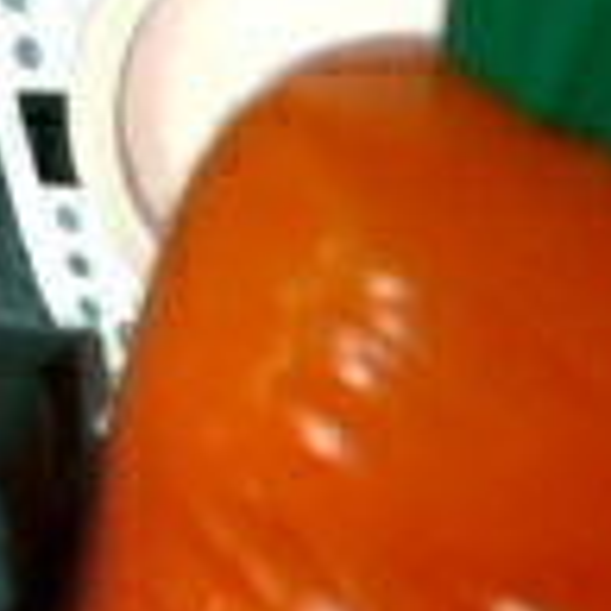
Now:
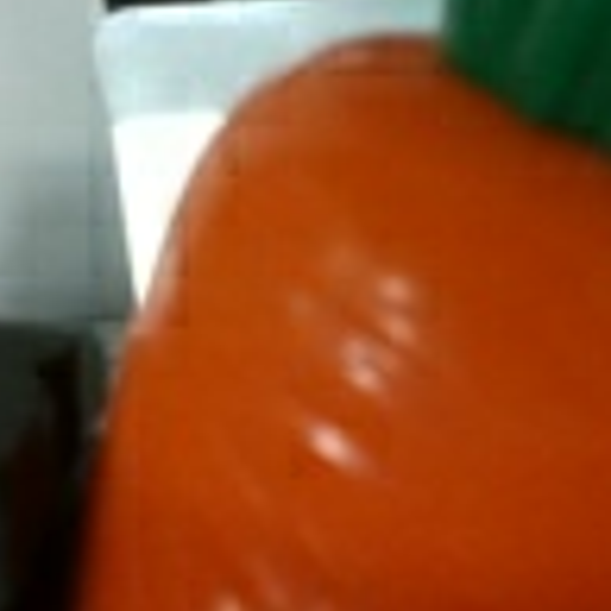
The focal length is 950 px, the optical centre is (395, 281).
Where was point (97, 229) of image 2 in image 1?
out of view
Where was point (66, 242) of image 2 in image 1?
out of view
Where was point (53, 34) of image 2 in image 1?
out of view
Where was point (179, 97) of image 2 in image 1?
out of view
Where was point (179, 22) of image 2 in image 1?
out of view
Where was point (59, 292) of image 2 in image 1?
out of view
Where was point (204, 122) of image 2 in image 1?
out of view
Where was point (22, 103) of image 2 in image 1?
out of view
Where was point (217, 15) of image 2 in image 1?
out of view
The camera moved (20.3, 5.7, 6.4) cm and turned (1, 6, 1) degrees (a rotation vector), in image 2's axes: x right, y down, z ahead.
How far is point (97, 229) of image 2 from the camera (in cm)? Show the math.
Same point in image 1: out of view, so can't triangulate
Depth by eye: about 27.9 cm
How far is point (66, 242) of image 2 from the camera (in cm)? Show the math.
Same point in image 1: out of view, so can't triangulate
Depth by eye: about 28.0 cm
